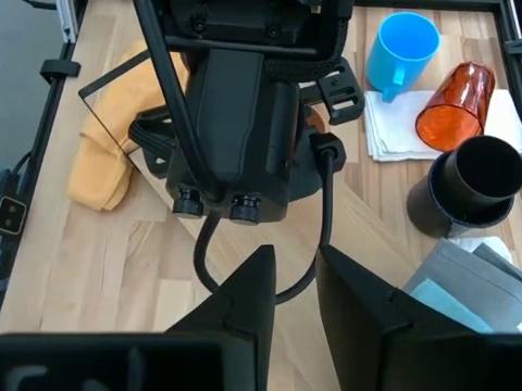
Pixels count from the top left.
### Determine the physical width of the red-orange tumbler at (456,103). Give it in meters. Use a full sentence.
The red-orange tumbler at (456,103) is approximately 0.08 m in width.

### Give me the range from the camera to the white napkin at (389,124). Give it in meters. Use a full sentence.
Looking through the camera, the white napkin at (389,124) is about 0.54 m away.

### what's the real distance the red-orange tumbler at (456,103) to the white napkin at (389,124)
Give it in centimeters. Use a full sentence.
A straight line from the red-orange tumbler at (456,103) to the white napkin at (389,124) would be 10 cm long.

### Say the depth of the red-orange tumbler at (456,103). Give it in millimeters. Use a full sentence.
The red-orange tumbler at (456,103) is at a depth of 466 mm.

